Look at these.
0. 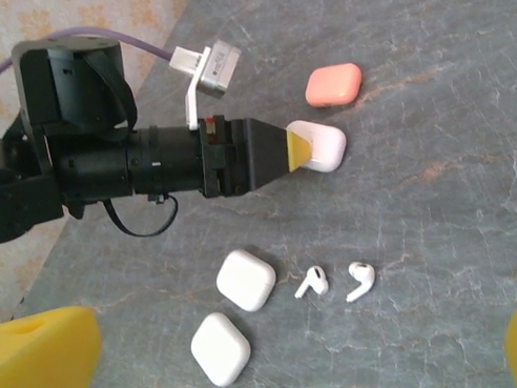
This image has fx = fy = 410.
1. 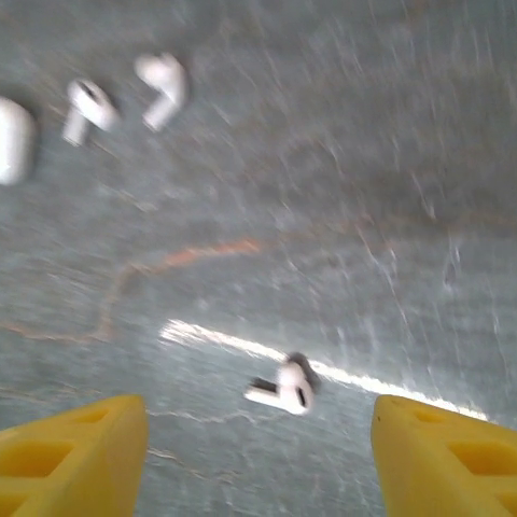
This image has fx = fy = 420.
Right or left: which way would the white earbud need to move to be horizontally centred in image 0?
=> Left
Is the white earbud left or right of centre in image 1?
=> Left
